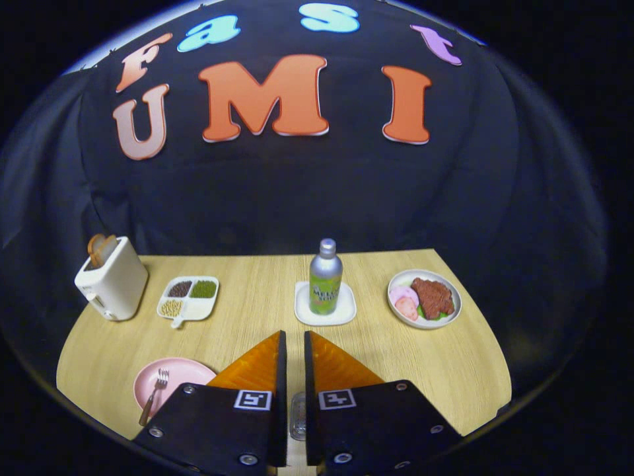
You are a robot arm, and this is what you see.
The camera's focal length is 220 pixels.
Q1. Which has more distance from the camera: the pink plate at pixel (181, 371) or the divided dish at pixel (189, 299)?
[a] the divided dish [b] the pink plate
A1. [a]

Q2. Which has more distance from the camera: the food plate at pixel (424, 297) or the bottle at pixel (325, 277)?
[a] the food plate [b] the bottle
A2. [a]

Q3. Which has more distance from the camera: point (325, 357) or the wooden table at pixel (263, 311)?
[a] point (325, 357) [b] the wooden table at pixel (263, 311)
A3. [b]

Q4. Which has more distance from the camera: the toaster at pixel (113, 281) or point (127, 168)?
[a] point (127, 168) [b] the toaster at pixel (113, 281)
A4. [a]

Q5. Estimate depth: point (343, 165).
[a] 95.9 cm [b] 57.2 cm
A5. [b]

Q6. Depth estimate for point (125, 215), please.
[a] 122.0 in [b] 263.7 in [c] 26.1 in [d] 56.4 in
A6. [c]

